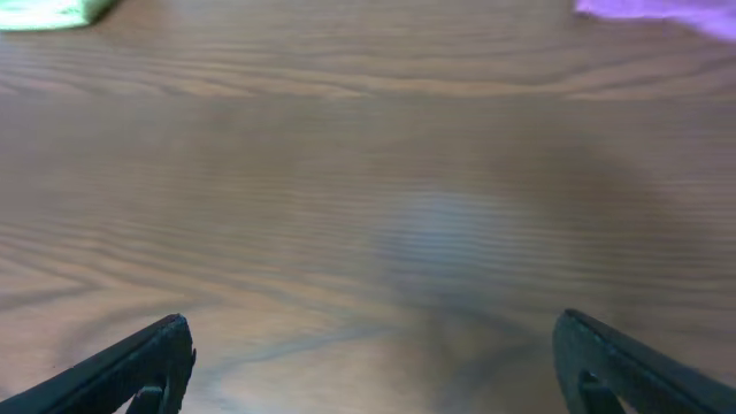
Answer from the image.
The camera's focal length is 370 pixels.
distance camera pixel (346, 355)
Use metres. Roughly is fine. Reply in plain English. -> I'd estimate 0.20 meters.
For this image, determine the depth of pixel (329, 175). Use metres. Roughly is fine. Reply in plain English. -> Roughly 0.27 meters from the viewpoint.
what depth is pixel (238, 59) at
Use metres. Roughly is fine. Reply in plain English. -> It's roughly 0.35 meters from the lens.
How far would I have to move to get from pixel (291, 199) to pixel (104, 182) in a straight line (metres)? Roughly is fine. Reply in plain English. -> Looks like 0.16 meters.
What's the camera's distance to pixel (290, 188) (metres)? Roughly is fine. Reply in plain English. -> Pixel (290, 188) sits about 0.27 meters away.
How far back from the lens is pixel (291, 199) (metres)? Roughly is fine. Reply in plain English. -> Its depth is about 0.26 meters.
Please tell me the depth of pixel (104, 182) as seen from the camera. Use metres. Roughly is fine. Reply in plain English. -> The camera is 0.30 meters from pixel (104, 182).
